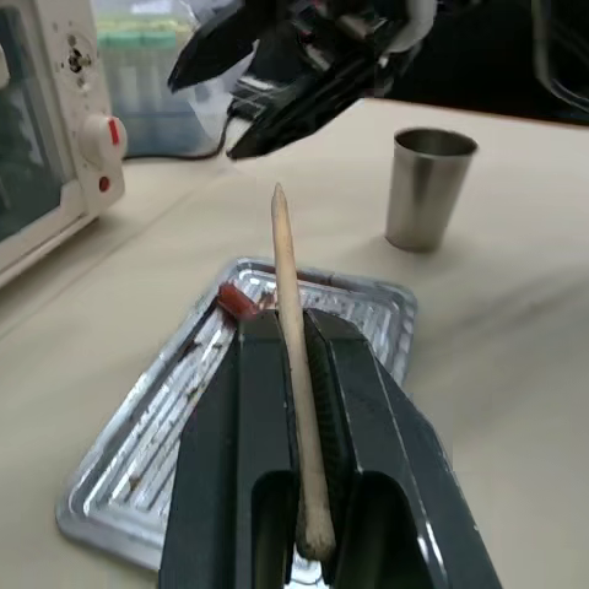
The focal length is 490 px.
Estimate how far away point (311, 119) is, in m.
0.251
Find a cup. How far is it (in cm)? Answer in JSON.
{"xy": [432, 158], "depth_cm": 34.3}
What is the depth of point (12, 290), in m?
0.364
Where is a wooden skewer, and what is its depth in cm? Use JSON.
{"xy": [314, 524], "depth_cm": 6.4}
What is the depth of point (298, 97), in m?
0.241
